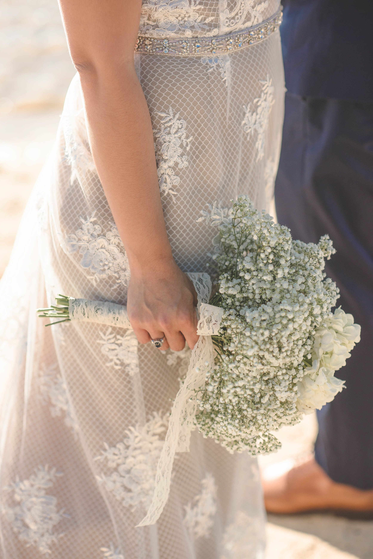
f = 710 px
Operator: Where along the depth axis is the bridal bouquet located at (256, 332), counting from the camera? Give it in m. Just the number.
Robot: 0.83
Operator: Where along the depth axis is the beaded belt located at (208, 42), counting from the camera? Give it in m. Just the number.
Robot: 0.88
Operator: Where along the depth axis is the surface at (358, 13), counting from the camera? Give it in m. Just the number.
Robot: 1.13
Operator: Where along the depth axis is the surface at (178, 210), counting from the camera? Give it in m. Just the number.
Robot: 0.91
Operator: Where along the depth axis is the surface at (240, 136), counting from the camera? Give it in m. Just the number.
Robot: 0.94
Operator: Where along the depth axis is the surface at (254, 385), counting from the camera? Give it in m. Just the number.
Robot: 0.86
